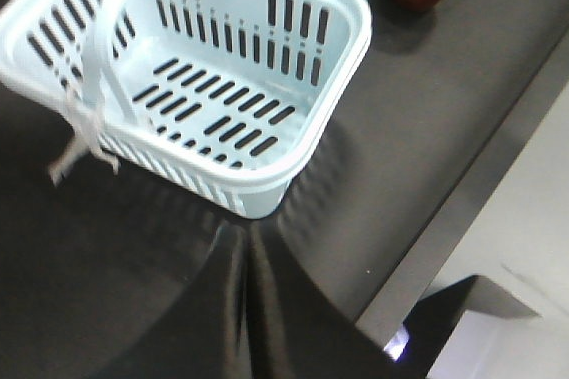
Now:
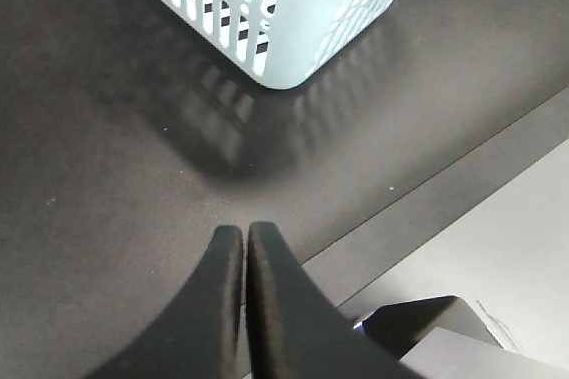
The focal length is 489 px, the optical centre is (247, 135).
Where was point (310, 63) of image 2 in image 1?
[278, 194]
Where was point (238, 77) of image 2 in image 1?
[228, 216]
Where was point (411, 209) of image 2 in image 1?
[379, 306]
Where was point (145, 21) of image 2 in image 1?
[144, 189]
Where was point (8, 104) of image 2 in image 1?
[64, 297]
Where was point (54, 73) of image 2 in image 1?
[90, 259]
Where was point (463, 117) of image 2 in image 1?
[408, 191]
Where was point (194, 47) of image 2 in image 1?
[187, 199]
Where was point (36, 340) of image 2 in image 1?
out of view
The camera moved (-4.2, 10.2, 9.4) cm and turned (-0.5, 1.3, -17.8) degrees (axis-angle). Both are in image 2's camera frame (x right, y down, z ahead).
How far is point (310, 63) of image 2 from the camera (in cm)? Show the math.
In image 1: (278, 194)
Lens distortion: small
With the camera's turn undone = (278, 194) rotated by (0.5, -1.3, 17.8) degrees = (248, 195)
Disparity in y = 195 - 63 = 132 px
Pixels from centre = 195 - 135 = 60 px
Depth = (focal length × move down - pixels from centre × move ahead) / disparity = (489 × 10.2 - 60 × 9.4) / 132 = (4987.8 - 564) / 132 = 4423.8 / 132 = 33.5 cm
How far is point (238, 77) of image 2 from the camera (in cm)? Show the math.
In image 1: (228, 216)
Lens distortion: small
With the camera's turn undone = (228, 216) rotated by (0.5, -1.3, 17.8) degrees = (194, 200)
Disparity in y = 200 - 77 = 123 px
Pixels from centre = 200 - 135 = 65 px
Depth = (focal length × move down - pixels from centre × move ahead) / disparity = (489 × 10.2 - 65 × 9.4) / 123 = (4987.8 - 611) / 123 = 4376.8 / 123 = 35.6 cm
